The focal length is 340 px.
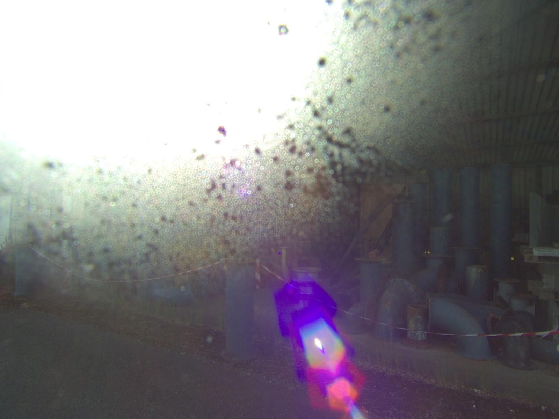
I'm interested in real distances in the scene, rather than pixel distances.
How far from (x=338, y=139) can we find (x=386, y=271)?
863 centimetres

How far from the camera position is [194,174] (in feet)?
68.9

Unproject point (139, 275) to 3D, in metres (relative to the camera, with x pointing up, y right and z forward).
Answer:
(-1.18, -2.61, 6.21)

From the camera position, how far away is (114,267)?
25.2 feet

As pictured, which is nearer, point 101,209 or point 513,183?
point 513,183

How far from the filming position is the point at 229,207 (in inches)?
643

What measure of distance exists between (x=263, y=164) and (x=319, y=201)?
4143 mm

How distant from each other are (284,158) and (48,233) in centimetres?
1046

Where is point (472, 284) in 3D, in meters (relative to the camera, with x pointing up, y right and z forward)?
(-1.15, 3.09, 5.66)

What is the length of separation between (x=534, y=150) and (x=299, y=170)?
996 centimetres

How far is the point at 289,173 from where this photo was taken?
63.9 ft

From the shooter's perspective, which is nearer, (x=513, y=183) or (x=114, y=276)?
(x=513, y=183)

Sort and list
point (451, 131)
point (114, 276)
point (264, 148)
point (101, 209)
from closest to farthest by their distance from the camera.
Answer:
point (114, 276) < point (101, 209) < point (451, 131) < point (264, 148)

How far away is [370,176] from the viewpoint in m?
18.4

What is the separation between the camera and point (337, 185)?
63.4 ft

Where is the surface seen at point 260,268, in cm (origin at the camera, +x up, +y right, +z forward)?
(-139, -48, 835)

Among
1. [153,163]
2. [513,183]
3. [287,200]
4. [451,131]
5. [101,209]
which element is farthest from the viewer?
[287,200]

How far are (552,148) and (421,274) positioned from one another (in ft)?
37.2

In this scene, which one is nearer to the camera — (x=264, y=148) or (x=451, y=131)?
(x=451, y=131)

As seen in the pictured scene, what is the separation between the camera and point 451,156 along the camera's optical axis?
14.8 meters

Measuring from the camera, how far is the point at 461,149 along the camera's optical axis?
1370cm

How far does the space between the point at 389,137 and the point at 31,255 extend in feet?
38.3

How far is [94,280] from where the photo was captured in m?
7.16
